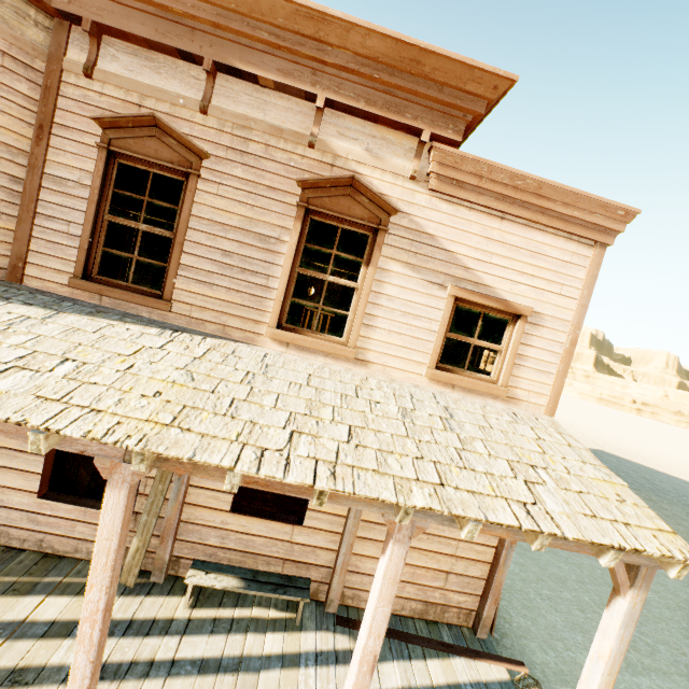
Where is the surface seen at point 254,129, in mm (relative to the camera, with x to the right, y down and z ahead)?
(-1164, -2781, 4461)

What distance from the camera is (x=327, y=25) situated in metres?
3.95

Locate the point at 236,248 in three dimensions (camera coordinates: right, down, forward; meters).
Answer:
(-1.44, -1.28, 4.59)

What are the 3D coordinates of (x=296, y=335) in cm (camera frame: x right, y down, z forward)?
(-65, -13, 471)

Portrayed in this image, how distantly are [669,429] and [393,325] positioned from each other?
88.4 m

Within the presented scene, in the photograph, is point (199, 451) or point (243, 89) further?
point (243, 89)

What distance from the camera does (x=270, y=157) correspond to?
4.51m

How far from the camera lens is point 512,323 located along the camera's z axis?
16.6 ft

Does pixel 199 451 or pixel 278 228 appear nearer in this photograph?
pixel 199 451

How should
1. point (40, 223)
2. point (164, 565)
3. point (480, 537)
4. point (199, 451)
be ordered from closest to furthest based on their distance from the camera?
1. point (199, 451)
2. point (40, 223)
3. point (164, 565)
4. point (480, 537)

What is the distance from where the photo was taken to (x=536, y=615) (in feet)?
22.0

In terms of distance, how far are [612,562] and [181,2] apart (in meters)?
7.18

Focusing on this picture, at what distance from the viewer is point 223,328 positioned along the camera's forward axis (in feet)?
15.3

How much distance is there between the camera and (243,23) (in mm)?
4004

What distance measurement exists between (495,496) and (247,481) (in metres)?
2.18

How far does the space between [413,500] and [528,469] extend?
5.34ft

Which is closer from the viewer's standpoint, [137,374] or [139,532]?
[137,374]

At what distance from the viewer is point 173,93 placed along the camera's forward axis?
432cm

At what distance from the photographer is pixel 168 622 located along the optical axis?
4.26m

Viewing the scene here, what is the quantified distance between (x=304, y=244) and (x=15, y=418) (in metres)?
3.46

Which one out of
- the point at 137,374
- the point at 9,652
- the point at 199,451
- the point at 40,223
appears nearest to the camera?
the point at 199,451

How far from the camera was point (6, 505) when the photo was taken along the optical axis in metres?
4.67

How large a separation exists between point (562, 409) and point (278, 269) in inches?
2187
